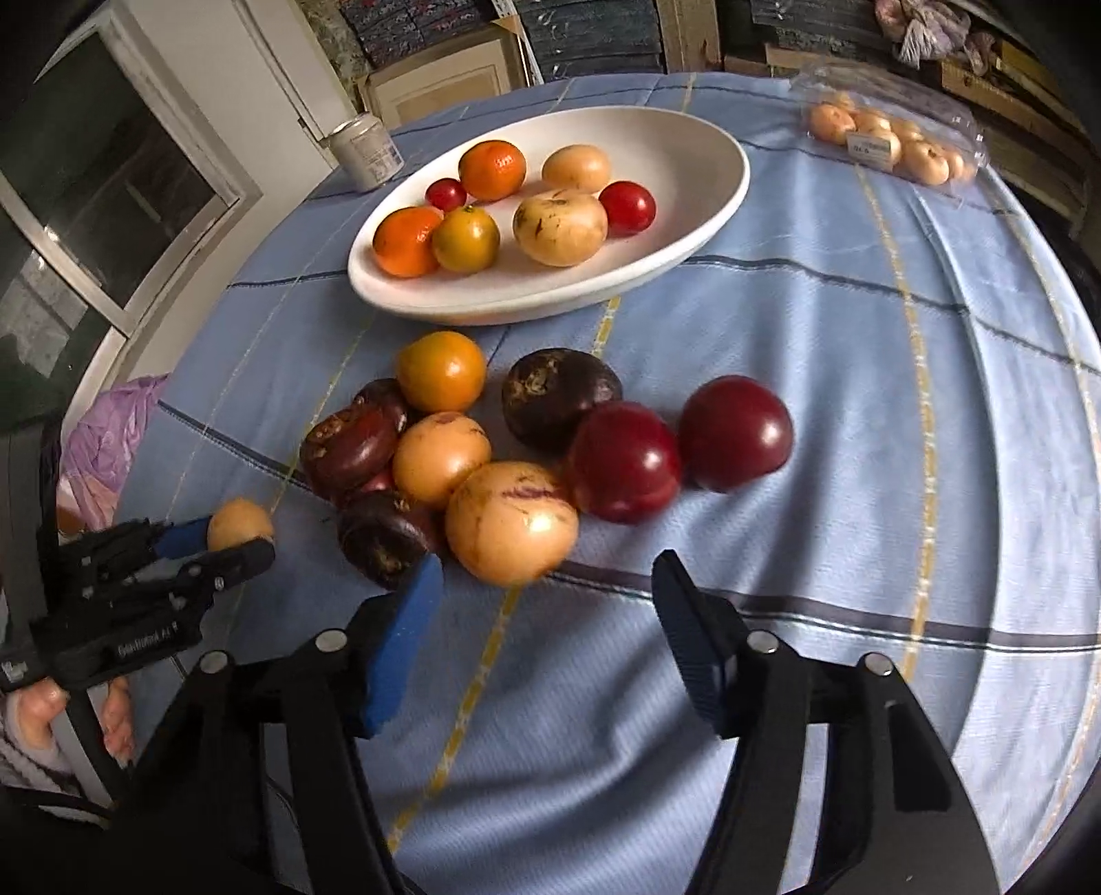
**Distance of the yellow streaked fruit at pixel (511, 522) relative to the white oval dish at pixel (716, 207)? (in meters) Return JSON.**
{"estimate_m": 0.171}

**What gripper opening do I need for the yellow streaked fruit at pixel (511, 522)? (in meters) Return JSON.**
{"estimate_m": 0.042}

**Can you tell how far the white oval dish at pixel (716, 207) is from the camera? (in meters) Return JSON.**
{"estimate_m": 0.166}

